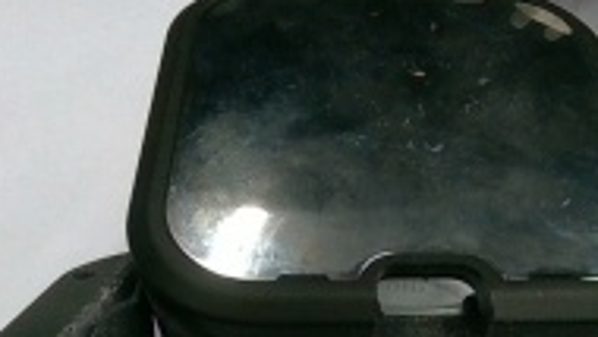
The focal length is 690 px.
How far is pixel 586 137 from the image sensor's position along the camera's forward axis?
8.3 centimetres

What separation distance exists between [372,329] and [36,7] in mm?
252

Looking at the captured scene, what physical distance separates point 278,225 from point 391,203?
0.51 inches

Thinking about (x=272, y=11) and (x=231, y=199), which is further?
(x=272, y=11)

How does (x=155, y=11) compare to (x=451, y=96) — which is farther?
(x=155, y=11)

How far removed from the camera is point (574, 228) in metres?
0.073

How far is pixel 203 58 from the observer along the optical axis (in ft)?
0.306

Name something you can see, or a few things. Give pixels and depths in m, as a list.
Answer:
- black rimmed lid [404, 187]: 0.077 m

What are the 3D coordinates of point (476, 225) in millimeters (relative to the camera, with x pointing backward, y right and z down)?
(-74, 20, 6)

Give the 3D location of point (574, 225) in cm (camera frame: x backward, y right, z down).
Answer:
(-7.4, 3.1, 0.6)

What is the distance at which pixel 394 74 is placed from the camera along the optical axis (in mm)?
92

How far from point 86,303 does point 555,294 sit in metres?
0.053

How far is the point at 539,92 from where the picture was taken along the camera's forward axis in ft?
0.292

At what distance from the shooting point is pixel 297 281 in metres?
0.069

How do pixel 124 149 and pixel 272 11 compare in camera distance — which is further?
pixel 124 149

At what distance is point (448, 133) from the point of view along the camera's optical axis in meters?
0.084

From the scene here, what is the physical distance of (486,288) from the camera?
70mm
